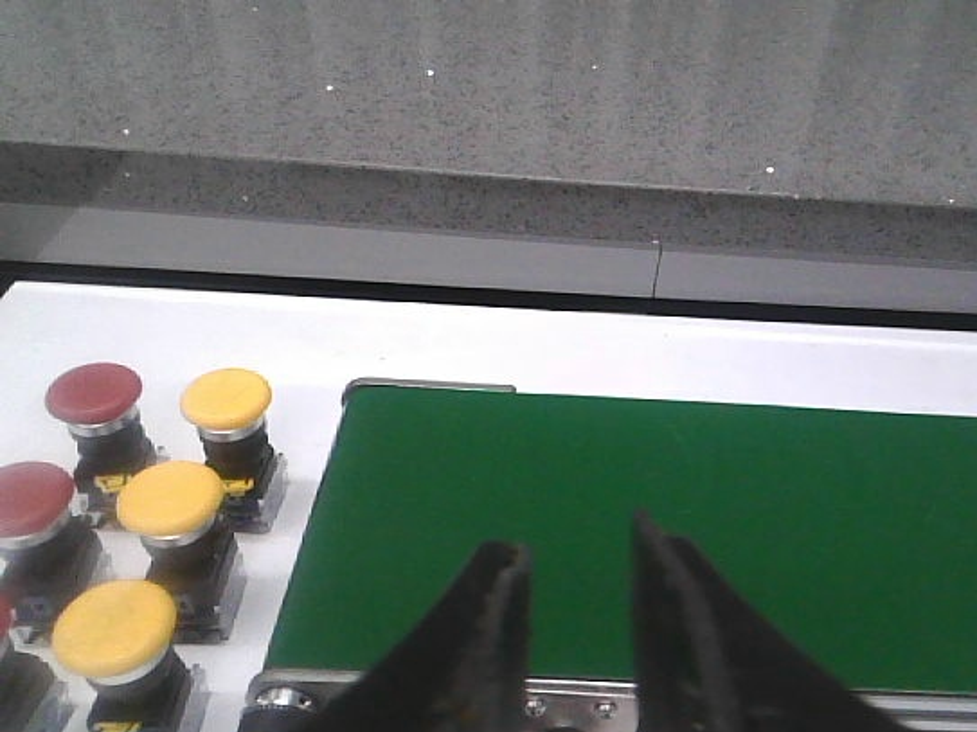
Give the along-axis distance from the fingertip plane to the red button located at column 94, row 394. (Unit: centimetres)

That'd be 27.4 centimetres.

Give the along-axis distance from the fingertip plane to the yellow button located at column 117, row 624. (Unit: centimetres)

That'd be 16.5 centimetres.

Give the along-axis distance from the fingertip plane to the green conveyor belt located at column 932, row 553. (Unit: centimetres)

That'd be 21.6 centimetres.

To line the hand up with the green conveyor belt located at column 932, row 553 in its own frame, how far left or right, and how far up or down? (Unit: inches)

Shift 5.8 inches right and 4.5 inches down.

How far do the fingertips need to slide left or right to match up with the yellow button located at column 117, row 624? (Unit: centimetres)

Approximately 15.5 centimetres left.

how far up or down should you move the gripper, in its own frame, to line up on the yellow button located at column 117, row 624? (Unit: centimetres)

It's 11.0 centimetres down.

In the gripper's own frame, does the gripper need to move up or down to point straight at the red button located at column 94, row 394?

Go down.

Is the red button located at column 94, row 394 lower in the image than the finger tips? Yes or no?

No.

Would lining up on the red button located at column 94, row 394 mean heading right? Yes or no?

no

